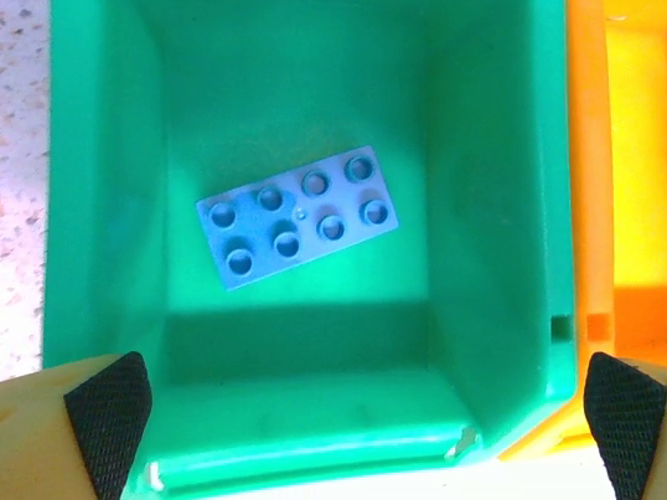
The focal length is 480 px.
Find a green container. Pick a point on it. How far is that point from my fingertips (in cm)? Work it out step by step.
Where the fingertips would meet: pixel (367, 381), depth: about 9.3 cm
Green container: pixel (88, 154), depth: about 9.9 cm
Ahead = object depth - fingertip depth = 9.9 - 9.3 = 0.6 cm
Right of the fingertips: about -5.7 cm
Down from the fingertips: about -4.4 cm
Total distance = sqrt(ahead^2 + right^2 + down^2) = sqrt(0.6^2 + (-5.7)^2 + (-4.4)^2) = 7.2 cm
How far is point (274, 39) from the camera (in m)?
0.182
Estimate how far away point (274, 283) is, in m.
0.179
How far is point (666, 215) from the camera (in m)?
0.218
